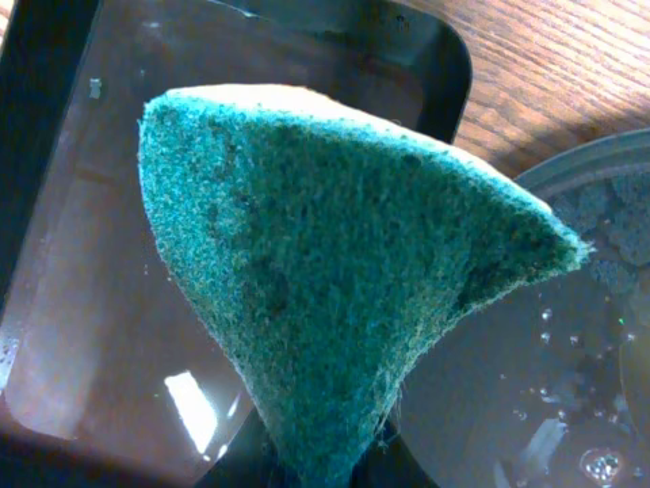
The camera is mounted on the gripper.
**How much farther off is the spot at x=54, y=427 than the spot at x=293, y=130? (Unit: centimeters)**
16.1 centimetres

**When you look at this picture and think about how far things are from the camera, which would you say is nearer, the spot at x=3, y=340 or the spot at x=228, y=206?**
the spot at x=228, y=206

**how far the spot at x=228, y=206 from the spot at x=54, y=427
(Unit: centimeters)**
22.4 centimetres

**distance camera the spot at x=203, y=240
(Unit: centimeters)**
6.8 centimetres

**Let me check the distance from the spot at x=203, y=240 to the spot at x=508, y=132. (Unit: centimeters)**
21.1 centimetres

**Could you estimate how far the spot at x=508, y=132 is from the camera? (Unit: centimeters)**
23.3 centimetres

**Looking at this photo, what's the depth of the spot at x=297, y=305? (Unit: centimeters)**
6.5 centimetres

